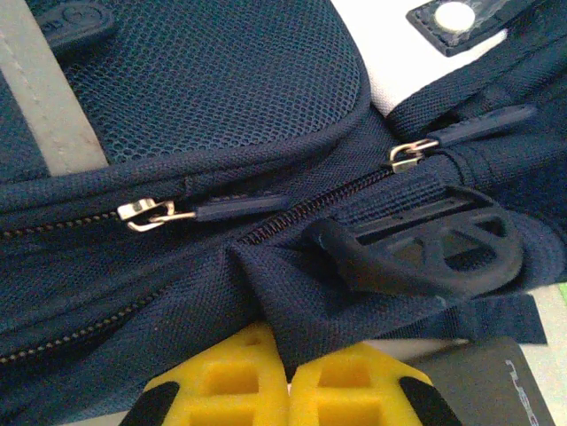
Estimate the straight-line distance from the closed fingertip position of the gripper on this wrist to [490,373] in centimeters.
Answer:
8.0

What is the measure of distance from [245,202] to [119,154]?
0.029 m

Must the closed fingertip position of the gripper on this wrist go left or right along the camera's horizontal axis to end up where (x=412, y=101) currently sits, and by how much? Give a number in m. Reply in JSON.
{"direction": "right", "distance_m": 0.040}

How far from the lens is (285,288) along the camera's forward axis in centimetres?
7.2

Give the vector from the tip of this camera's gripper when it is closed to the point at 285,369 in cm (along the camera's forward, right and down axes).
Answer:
(-2.6, -0.1, -0.4)

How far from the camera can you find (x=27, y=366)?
0.075m

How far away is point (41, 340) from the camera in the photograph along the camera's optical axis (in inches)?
2.91

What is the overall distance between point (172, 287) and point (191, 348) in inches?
0.59

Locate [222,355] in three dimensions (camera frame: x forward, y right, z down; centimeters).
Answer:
(7.3, -1.3, 3.0)

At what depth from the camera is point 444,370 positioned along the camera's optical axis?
11.7 centimetres

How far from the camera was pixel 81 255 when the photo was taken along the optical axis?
0.077 metres

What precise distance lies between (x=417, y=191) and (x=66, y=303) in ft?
0.270

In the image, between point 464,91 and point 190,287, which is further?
point 464,91

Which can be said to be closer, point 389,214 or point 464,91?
point 389,214

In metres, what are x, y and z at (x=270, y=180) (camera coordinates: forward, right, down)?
(0.089, -0.003, -0.008)

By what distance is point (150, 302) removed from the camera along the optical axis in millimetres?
79

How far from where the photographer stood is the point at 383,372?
6.6 centimetres

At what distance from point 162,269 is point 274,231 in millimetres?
28

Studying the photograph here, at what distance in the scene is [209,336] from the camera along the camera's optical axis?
81 mm

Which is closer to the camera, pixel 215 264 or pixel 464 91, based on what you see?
pixel 215 264

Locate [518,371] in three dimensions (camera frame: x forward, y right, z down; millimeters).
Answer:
(126, 86, 58)

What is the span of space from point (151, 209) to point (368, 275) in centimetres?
4.7

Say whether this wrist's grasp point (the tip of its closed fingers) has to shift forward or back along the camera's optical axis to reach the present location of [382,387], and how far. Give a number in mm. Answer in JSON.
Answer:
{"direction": "back", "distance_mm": 33}

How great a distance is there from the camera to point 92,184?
6.7cm

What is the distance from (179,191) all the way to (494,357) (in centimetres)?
12.5
